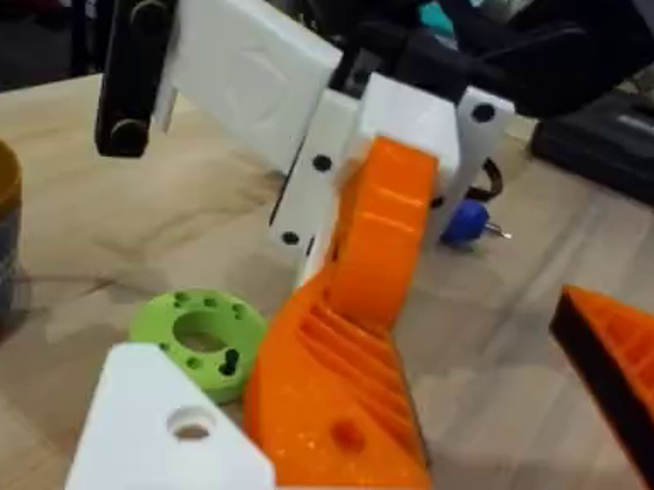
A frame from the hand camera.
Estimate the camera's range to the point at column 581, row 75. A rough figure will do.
11 inches
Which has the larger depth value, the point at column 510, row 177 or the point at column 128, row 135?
the point at column 510, row 177
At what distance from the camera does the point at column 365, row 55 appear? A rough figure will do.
9 inches
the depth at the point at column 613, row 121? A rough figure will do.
31 inches
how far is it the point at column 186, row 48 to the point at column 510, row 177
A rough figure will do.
21 inches
